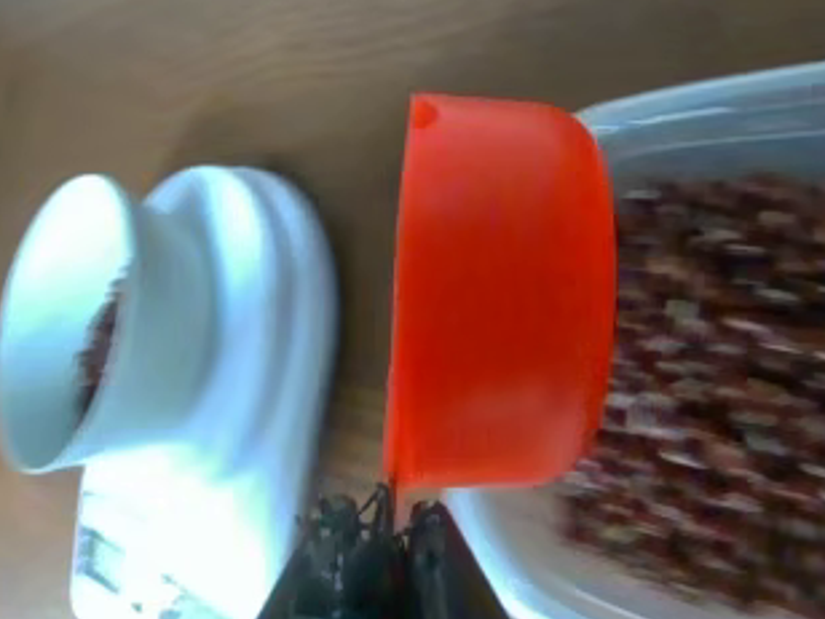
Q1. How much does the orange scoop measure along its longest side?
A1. 0.051 m

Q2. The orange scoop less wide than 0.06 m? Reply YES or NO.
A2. YES

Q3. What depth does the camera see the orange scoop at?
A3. 0.108 m

